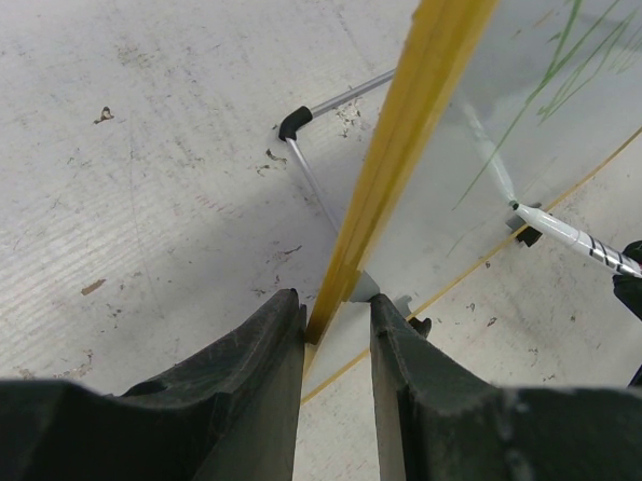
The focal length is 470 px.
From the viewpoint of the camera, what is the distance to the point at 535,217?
0.196 metres

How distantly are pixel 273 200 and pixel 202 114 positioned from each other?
0.065 meters

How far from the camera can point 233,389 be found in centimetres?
7.2

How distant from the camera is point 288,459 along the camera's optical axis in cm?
11.7

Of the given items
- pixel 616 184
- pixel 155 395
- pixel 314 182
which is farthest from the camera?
pixel 616 184

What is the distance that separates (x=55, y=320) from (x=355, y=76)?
0.776 feet

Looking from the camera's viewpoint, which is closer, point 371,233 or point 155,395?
point 155,395

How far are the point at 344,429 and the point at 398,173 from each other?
0.254 m

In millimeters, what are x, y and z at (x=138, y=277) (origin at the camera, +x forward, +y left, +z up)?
(258, 98, -20)

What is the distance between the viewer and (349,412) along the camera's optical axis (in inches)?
11.80

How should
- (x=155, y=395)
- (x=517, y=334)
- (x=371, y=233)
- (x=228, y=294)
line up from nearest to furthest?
(x=155, y=395) → (x=371, y=233) → (x=228, y=294) → (x=517, y=334)

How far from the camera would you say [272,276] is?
28.8cm

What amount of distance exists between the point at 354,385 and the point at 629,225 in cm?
33.4

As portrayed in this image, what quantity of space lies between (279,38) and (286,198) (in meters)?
0.105

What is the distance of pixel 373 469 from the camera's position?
0.994ft

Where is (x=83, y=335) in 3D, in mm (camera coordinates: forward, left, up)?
(245, 121, -49)

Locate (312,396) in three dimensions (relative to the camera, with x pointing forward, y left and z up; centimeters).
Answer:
(29.0, 0.5, -9.7)

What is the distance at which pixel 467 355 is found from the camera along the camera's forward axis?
0.343 meters

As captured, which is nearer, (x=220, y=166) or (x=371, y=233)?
(x=371, y=233)

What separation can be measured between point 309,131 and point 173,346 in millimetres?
156

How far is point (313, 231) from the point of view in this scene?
30.2 cm

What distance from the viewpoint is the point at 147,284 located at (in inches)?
10.20

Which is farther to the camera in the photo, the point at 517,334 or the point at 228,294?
the point at 517,334
